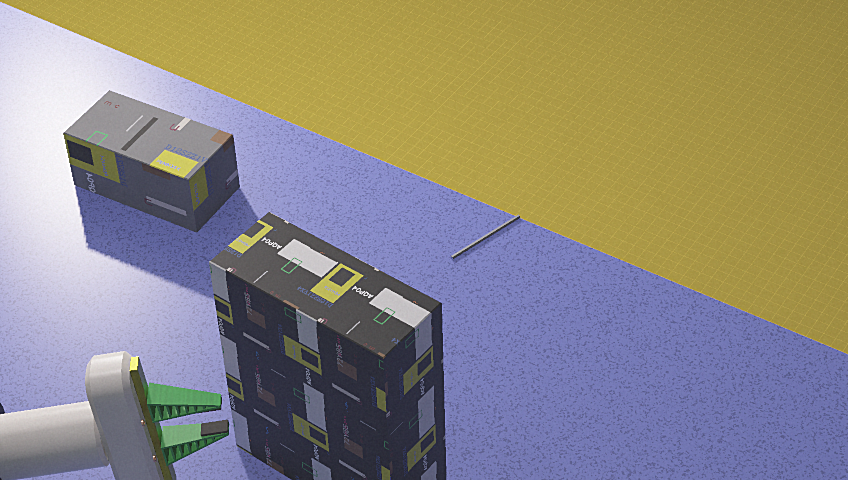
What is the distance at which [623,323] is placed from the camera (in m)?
1.52

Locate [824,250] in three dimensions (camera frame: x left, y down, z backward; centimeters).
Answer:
(-61.7, 1.6, -276.5)

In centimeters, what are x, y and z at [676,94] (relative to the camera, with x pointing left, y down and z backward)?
(-42.9, -24.7, -305.0)

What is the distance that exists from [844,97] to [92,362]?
2.05 m

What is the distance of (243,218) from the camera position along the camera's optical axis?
64.08 inches

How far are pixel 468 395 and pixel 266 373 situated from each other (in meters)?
0.20

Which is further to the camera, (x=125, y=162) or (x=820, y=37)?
(x=820, y=37)

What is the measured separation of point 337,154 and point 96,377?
1.677ft

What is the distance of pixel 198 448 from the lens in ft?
4.19

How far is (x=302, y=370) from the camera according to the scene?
1.30 metres

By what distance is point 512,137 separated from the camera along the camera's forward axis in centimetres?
297.9

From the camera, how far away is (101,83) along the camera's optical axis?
5.828ft

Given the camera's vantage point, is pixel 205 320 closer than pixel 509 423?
No

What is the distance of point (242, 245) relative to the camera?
1.30 m

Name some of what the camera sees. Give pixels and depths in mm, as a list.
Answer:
- box (152, 160): 1590 mm

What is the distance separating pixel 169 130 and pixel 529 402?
1.388ft

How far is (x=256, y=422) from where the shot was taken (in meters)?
1.39

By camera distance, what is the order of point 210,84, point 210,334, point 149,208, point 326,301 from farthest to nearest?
1. point 210,84
2. point 149,208
3. point 210,334
4. point 326,301
